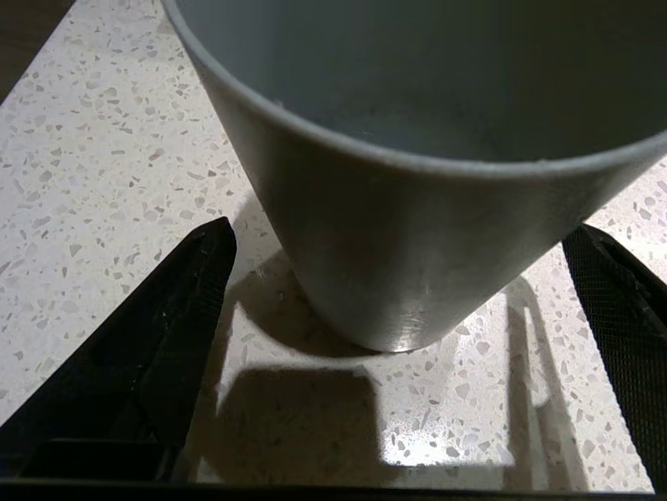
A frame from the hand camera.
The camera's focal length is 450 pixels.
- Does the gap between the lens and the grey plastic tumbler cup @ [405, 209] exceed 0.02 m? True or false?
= true
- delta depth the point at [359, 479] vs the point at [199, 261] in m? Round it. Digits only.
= 0.03
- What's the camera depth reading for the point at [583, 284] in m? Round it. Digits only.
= 0.10
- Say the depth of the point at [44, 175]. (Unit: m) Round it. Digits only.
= 0.18
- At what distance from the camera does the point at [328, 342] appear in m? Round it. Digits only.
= 0.15
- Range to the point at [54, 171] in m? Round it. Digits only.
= 0.18
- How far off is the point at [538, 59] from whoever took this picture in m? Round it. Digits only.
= 0.09
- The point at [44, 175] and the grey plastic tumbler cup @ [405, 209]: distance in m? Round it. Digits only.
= 0.18
